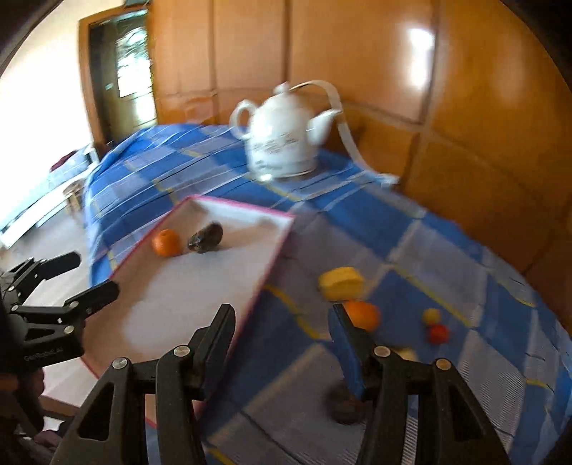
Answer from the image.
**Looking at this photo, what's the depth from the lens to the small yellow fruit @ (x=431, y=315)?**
approximately 8.5 in

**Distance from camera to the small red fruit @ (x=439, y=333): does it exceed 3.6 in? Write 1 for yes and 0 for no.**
1

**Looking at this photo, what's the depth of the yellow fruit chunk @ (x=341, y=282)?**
approximately 9.5 in

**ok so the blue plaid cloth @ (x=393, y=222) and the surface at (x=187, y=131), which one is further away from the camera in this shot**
the surface at (x=187, y=131)

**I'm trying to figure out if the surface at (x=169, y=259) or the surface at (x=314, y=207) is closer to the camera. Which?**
the surface at (x=169, y=259)

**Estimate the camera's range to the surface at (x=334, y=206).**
approximately 14.3 in

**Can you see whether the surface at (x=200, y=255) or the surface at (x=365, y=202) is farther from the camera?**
the surface at (x=365, y=202)

